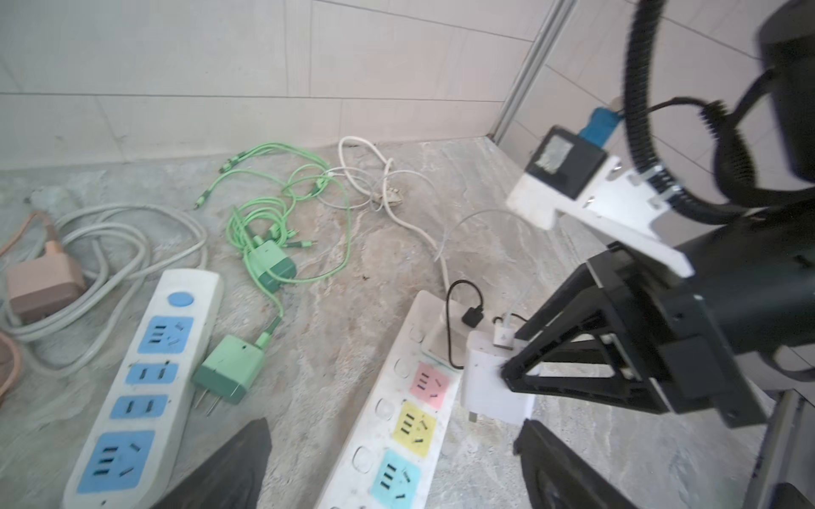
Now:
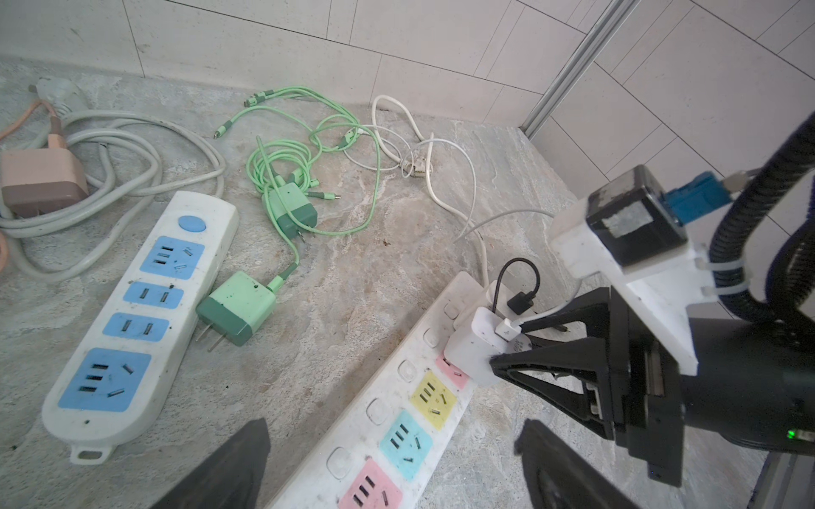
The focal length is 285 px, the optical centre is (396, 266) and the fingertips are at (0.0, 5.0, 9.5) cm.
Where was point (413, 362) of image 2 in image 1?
[389, 398]
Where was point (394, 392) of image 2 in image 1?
[375, 435]
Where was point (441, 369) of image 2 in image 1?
[416, 396]
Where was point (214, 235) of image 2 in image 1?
[201, 306]
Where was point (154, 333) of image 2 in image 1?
[155, 409]
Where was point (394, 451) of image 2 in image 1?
[385, 493]
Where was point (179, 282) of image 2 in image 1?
[174, 357]
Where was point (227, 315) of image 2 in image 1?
[220, 379]
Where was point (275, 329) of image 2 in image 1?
[267, 382]
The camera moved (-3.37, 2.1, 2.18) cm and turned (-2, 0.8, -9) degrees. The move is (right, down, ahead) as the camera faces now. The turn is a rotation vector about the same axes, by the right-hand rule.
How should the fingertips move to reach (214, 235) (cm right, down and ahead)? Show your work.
In image 1: (201, 306)
Lens distortion: small, but non-square pixels can throw off triangulation
Estimated depth ≈ 24.5 cm
Right of the camera ≈ -15.6 cm
Down from the camera ≈ -2.5 cm
From the fingertips = (right, down, depth) - fingertips = (-15.6, -2.5, 24.5) - (0.0, 5.0, 9.5) = (-15.6, -7.5, 15.0) cm
Would the fingertips close on that exact spot? no
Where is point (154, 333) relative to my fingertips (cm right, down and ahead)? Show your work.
In image 1: (155, 409)
Lens distortion: small, but non-square pixels can throw off triangulation
Estimated depth ≈ 19.4 cm
Right of the camera ≈ -16.4 cm
Down from the camera ≈ 4.2 cm
From the fingertips = (right, down, depth) - fingertips = (-16.4, 4.2, 19.4) - (0.0, 5.0, 9.5) = (-16.4, -0.8, 9.9) cm
Would the fingertips close on that exact spot? no
